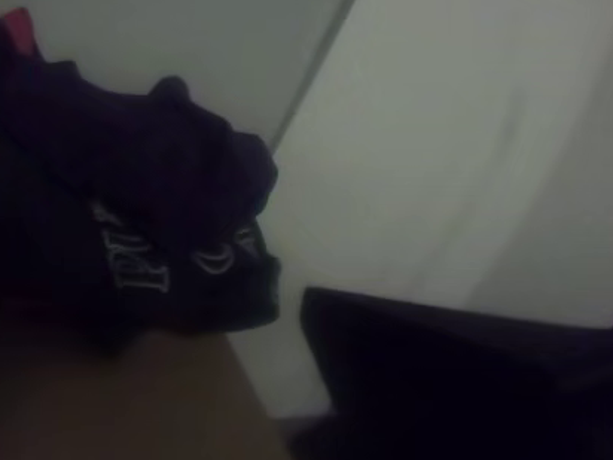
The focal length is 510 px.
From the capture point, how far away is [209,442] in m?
0.260

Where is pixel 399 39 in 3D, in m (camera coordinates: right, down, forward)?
(0.178, -0.322, 0.851)

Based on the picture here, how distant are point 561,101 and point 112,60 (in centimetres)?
116.8

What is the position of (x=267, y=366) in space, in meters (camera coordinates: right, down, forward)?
(-0.083, 0.334, 1.223)

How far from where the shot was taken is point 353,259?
113.1 centimetres

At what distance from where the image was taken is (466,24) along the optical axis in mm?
917

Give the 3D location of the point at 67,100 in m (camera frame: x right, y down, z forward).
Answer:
(-0.133, -0.073, 0.260)

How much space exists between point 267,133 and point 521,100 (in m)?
0.698

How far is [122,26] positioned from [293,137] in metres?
0.349

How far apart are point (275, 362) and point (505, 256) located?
2.502 feet

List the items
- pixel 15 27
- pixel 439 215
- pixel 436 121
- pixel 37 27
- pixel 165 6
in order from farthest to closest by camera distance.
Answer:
pixel 439 215
pixel 436 121
pixel 165 6
pixel 37 27
pixel 15 27

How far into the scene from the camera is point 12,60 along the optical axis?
0.253 metres

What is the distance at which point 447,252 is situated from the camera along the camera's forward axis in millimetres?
1324

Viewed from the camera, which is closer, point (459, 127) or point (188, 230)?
point (188, 230)

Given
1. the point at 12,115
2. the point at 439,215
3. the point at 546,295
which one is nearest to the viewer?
the point at 12,115

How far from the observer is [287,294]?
1.087m

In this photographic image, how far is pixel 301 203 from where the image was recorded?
3.114 ft

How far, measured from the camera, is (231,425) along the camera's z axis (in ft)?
0.925

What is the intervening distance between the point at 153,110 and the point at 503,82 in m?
0.976

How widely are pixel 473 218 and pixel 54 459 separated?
1.241 meters

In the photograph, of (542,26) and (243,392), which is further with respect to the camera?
(542,26)

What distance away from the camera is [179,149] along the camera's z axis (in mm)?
281
